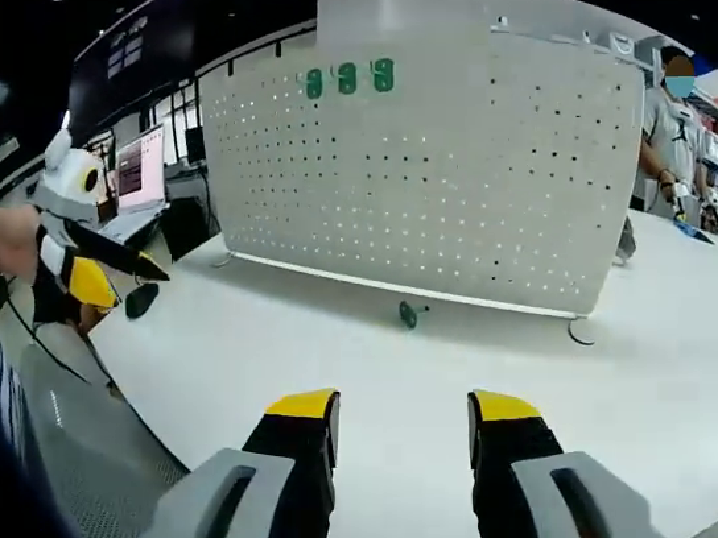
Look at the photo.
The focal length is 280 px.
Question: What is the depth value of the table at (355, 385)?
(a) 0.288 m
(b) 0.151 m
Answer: a

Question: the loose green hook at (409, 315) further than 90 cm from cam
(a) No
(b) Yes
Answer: a

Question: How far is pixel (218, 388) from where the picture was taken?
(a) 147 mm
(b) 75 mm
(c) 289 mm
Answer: c

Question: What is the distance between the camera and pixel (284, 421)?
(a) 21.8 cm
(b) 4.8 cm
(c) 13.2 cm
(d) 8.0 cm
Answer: d

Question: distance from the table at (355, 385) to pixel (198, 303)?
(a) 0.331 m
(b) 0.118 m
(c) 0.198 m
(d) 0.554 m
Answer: a

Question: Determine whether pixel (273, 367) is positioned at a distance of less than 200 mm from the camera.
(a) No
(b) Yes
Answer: a

